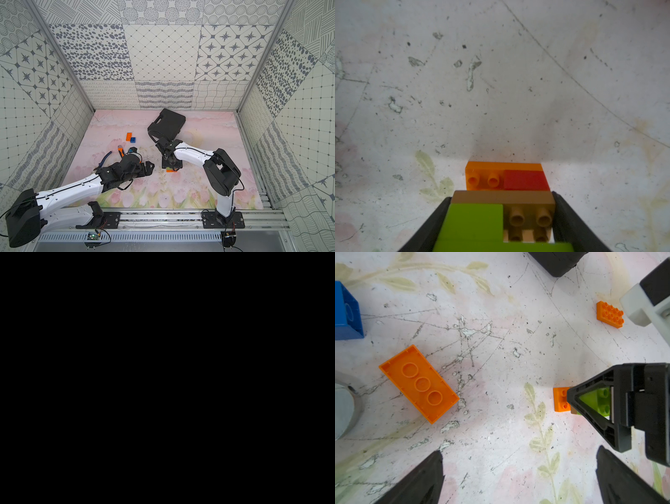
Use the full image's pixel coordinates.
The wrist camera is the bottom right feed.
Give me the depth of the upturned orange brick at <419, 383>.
~15.6 cm
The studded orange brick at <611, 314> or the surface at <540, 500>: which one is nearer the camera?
The surface at <540, 500>
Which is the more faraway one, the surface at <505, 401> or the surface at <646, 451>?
The surface at <505, 401>
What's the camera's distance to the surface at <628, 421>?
~11.2 cm
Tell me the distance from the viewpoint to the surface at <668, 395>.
~9.4 cm
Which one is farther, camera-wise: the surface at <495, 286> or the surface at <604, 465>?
The surface at <495, 286>
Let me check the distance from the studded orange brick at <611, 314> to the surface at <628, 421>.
~23.7 cm
